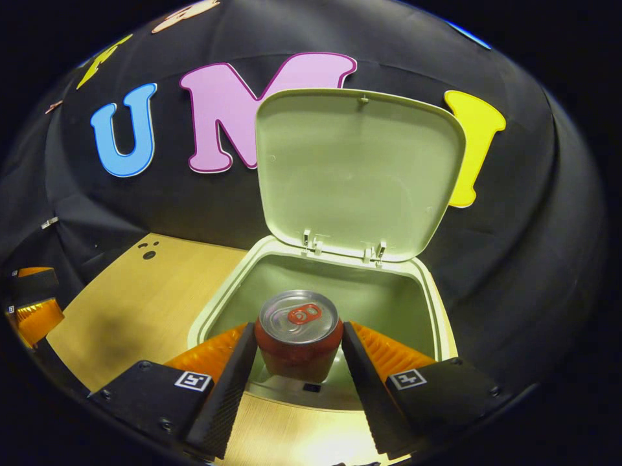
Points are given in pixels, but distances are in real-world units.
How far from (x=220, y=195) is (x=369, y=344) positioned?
48.7 cm

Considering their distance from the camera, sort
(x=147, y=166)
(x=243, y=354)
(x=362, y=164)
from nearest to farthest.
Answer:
(x=243, y=354), (x=362, y=164), (x=147, y=166)

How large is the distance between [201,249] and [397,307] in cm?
64.7

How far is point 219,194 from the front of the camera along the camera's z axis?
18.53 inches

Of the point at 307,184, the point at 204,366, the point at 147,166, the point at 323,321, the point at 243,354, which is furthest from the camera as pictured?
the point at 147,166

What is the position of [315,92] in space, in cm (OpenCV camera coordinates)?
(0.6, -13.6, 13.7)

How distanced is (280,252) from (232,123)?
30.8 centimetres

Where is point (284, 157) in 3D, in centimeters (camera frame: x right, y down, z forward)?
(-2.6, -8.5, 19.2)

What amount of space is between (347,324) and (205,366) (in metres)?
0.103

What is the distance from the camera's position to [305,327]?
0.374 feet

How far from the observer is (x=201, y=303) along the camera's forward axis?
1.478 feet

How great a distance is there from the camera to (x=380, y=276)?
246 millimetres

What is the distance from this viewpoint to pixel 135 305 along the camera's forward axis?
0.386 metres

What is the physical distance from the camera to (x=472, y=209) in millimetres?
386

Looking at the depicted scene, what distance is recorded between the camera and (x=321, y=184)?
20.4 centimetres

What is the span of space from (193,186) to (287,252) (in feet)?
1.235

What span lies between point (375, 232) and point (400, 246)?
0.119 ft

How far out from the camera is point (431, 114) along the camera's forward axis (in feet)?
0.405

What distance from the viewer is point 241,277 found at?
0.640ft

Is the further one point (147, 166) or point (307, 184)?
point (147, 166)

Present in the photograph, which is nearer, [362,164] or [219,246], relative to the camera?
[362,164]

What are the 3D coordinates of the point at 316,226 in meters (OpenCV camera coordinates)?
(0.007, -0.008, 0.241)
